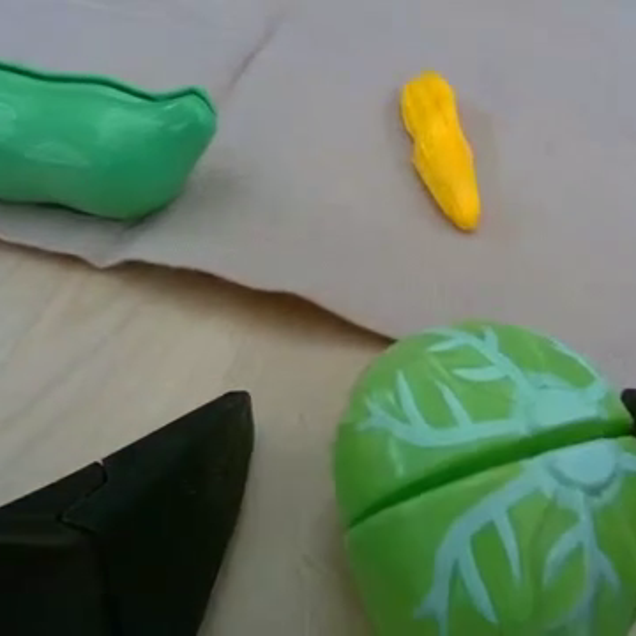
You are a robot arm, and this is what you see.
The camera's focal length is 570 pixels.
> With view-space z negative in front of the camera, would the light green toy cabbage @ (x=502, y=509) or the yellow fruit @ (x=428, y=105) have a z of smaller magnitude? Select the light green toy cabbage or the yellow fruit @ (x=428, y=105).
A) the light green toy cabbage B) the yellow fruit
A
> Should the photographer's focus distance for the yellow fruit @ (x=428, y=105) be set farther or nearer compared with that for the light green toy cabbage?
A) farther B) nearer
A
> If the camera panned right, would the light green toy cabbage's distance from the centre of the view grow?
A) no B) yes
A
